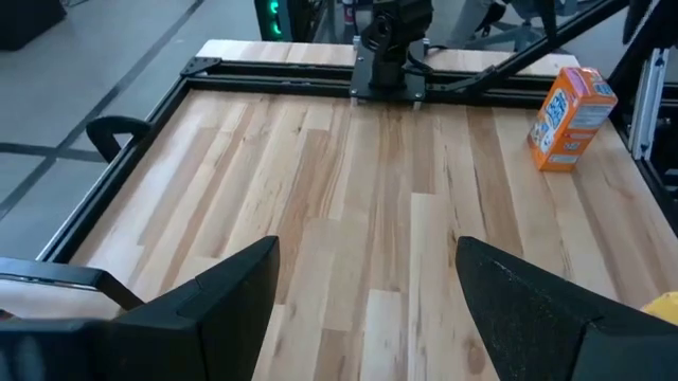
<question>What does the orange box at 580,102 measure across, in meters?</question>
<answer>0.077</answer>
